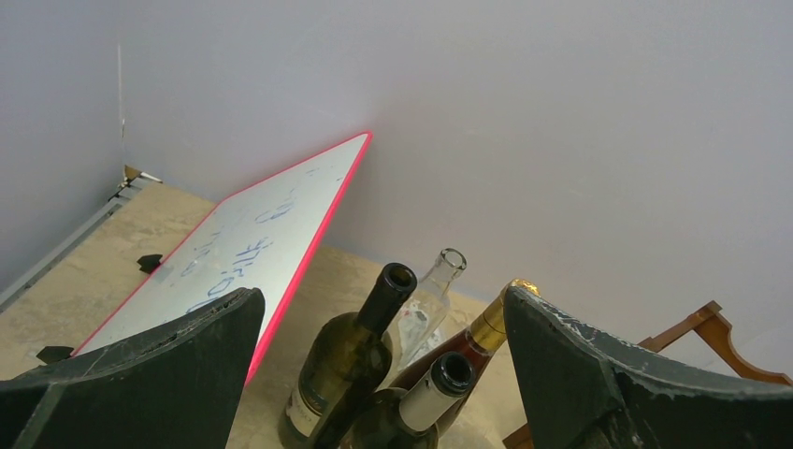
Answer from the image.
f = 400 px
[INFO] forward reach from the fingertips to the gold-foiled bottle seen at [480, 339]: 3 inches
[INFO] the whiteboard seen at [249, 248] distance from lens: 16 inches
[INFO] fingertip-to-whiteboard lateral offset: 6 inches left
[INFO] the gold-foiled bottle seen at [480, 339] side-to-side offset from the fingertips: 3 inches right
